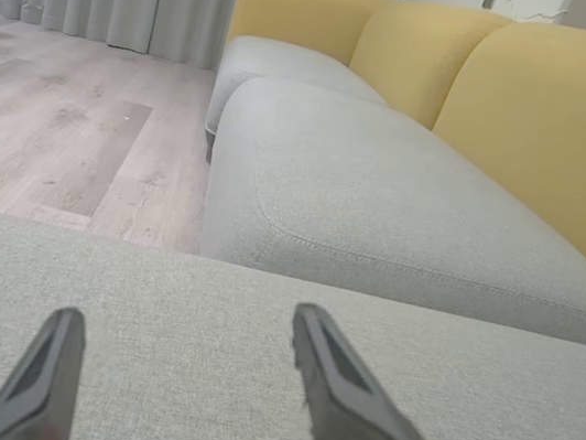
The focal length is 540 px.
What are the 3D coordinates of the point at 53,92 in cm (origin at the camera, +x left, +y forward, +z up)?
(97.8, 213.2, 53.3)

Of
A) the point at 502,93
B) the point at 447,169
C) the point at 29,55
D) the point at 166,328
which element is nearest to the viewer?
the point at 166,328

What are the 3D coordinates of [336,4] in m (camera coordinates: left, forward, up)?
(-0.193, 2.802, 1.033)

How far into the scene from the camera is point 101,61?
2993 mm

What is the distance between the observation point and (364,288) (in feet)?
2.255

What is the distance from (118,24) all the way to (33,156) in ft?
7.812

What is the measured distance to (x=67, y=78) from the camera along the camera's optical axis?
240.2 cm

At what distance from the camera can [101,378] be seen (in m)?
0.272

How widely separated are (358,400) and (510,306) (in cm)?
70.0

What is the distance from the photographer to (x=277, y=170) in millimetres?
842

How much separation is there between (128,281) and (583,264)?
72.9cm

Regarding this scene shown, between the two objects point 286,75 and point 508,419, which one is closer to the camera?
point 508,419

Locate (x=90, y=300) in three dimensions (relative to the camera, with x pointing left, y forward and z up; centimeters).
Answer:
(13.3, 33.8, -5.3)

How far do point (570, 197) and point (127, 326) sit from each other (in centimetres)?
96.8

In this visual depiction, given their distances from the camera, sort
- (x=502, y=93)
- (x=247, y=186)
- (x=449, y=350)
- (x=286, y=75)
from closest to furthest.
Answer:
(x=449, y=350), (x=247, y=186), (x=502, y=93), (x=286, y=75)

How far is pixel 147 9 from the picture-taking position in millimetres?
3536

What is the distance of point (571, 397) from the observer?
0.418 m

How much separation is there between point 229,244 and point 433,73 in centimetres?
128.1

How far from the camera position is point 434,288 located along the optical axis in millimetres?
706

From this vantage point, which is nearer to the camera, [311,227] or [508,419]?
[508,419]

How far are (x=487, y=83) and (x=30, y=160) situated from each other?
123.2cm

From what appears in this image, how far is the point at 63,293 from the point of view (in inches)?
13.21

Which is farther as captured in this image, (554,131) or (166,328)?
(554,131)
